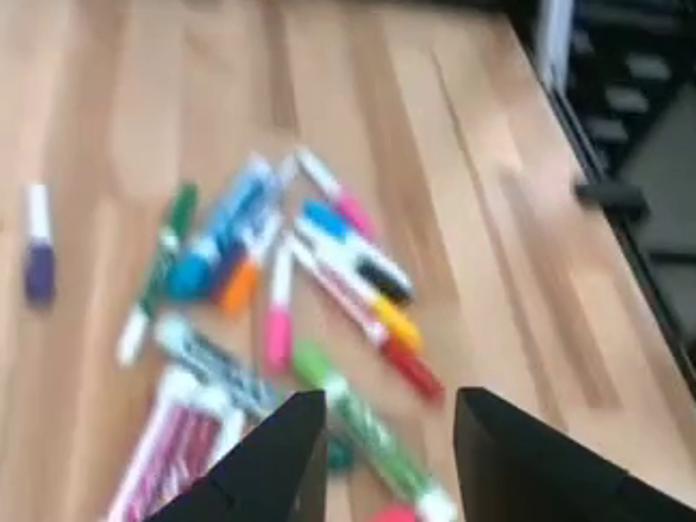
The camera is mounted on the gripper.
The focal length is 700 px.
Prompt: Compared with the spot at column 561, row 402, is the spot at column 172, row 145 farther from the camera? Answer yes or no.
Response: Yes

Prompt: distance camera the spot at column 604, row 9
Report lengths in metres.
Response: Roughly 0.74 metres

Prompt: Distance of the spot at column 677, row 39 from the lens? Report lengths in metres.
Response: Roughly 0.76 metres

Prompt: Could you figure out which of the spot at column 331, row 316 and the spot at column 615, row 125 is farther away?
Response: The spot at column 615, row 125

Prompt: From this vantage point, how far off is the spot at column 473, row 269? Report lengths in metres.
Response: Roughly 0.47 metres

